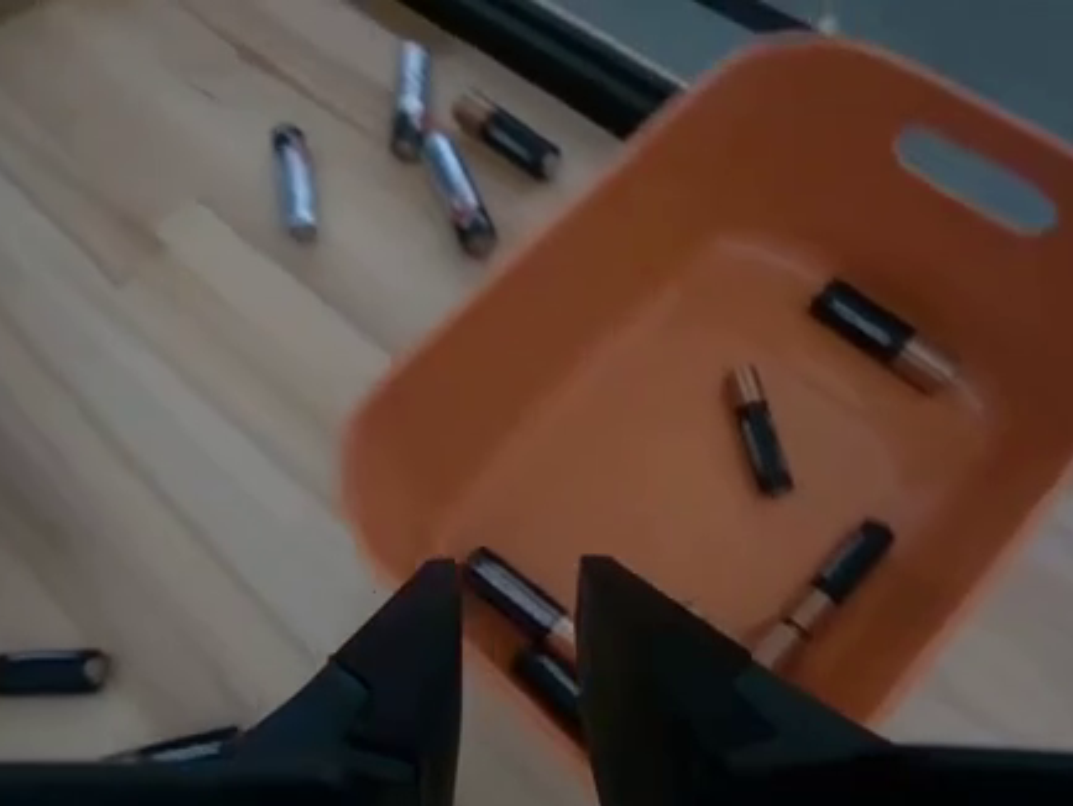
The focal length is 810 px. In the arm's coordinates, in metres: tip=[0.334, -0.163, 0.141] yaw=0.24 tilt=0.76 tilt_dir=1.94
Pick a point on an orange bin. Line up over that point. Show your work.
Orange bin: pixel (787, 372)
Spot straight below the gripper: (512, 692)
Offset right in the picture ≈ 0.097 m
Offset up in the picture ≈ 0.106 m
Picture right, in the arm's axes = (cos(yaw), sin(yaw)) = (cos(0.24), sin(0.24)) = (0.971, 0.238)
Picture up, in the arm's axes = (-sin(yaw), cos(yaw)) = (-0.238, 0.971)
Move = offset right × picture right + offset up × picture up = 0.097 × (0.971, 0.238) + 0.106 × (-0.238, 0.971) = (0.069, 0.126) m
Goal = tip + move = (0.334, -0.163) + (0.069, 0.126) = (0.403, -0.037) m
Length of the move = √(0.069² + 0.126²) = 0.144 m
Lined up already (within 0.02 m)? 0.144 ≥ 0.02, so no
